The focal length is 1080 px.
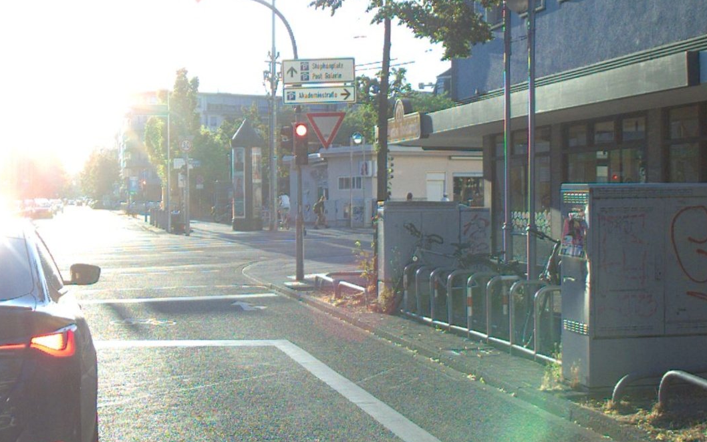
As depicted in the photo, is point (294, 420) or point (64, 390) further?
point (294, 420)

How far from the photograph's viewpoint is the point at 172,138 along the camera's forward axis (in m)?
59.0

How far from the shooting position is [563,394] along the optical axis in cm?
882

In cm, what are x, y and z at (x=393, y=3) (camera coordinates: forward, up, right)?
(1602, 307, 58)

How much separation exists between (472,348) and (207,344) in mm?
2927

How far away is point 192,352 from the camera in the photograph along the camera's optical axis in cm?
1129

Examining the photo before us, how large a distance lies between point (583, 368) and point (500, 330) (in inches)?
147

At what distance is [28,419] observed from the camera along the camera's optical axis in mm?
4461

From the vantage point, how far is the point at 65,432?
181 inches

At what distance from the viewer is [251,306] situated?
655 inches

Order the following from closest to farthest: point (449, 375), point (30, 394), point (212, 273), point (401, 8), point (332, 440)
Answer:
point (30, 394) → point (332, 440) → point (449, 375) → point (401, 8) → point (212, 273)

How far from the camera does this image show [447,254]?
608 inches

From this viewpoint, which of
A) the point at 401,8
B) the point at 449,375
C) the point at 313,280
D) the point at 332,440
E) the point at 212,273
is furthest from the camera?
the point at 212,273

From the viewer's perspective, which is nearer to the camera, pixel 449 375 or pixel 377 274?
pixel 449 375

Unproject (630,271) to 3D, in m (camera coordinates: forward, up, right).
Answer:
(9.10, -0.39, 2.27)

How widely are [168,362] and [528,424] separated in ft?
13.1

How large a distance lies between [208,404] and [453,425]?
1.90 metres

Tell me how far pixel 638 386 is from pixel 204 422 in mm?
3707

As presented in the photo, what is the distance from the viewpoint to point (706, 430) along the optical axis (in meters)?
7.30

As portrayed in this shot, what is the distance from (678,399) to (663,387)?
0.56 m

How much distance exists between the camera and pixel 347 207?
54.1 metres

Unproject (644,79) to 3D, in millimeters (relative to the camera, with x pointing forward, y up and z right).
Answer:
(14555, 1780, 3810)

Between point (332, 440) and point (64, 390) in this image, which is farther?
point (332, 440)
